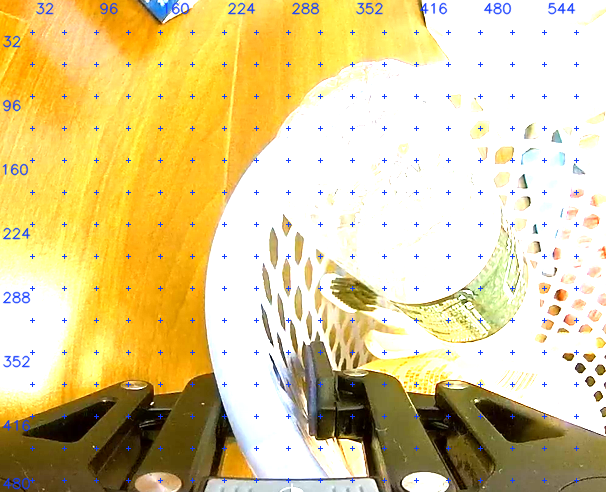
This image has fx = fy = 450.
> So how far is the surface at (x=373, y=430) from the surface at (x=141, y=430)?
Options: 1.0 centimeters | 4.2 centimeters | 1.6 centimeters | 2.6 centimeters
4.2 centimeters
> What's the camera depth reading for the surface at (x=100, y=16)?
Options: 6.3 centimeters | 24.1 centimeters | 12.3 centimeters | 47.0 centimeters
24.1 centimeters
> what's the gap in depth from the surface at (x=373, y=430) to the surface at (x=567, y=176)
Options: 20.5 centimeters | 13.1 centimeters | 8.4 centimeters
13.1 centimeters
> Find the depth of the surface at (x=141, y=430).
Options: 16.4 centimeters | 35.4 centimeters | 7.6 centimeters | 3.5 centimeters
7.6 centimeters
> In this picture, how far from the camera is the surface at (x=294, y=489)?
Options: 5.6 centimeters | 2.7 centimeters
5.6 centimeters
